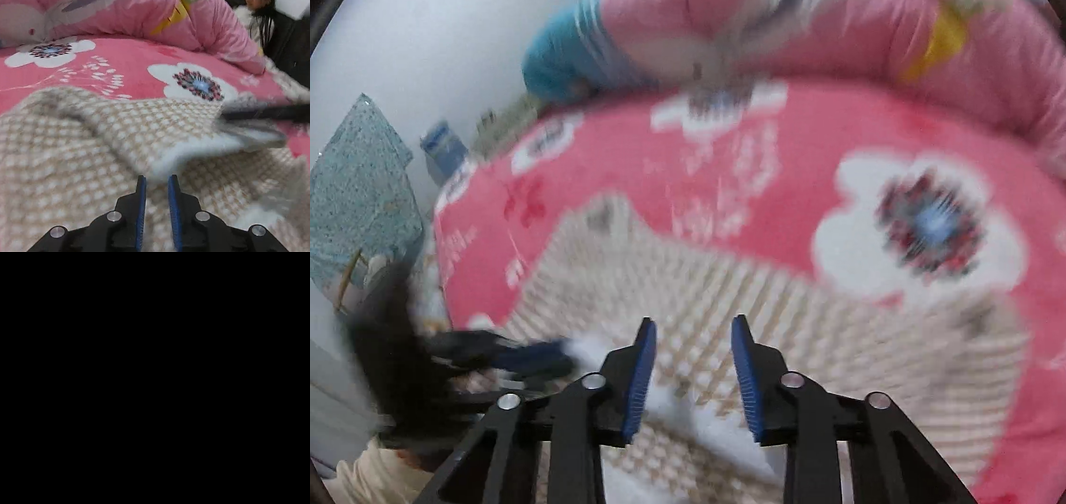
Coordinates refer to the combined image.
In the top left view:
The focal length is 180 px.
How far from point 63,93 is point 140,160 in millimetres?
119

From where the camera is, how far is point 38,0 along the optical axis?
1.143ft

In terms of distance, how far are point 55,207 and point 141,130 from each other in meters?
0.103

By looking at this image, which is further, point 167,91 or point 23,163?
point 167,91

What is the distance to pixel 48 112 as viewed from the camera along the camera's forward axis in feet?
0.565

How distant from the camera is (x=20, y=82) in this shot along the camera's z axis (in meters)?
0.275

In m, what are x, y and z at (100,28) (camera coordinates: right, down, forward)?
(-0.170, -0.309, 0.502)

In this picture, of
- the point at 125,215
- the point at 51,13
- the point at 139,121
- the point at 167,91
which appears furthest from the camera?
the point at 51,13

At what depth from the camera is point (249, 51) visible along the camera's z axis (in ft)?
2.047

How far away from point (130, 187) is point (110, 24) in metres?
0.529

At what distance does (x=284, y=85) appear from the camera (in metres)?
0.665

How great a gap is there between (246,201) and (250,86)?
493mm

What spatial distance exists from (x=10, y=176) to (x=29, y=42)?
49.9 cm

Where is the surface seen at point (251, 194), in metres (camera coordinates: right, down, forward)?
(0.105, 0.072, 0.167)

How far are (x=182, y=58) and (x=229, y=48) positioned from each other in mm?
255

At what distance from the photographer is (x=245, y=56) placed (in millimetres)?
630

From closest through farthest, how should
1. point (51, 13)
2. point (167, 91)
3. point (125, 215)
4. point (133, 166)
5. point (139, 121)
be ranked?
point (125, 215), point (133, 166), point (139, 121), point (167, 91), point (51, 13)

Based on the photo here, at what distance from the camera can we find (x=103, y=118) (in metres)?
0.174

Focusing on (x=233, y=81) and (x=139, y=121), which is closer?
(x=139, y=121)

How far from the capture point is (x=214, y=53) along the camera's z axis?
68.8 cm

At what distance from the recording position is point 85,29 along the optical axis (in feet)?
1.598

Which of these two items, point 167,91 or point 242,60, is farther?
point 242,60

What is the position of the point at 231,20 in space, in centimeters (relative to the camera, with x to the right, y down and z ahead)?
(30.3, -42.5, 59.6)
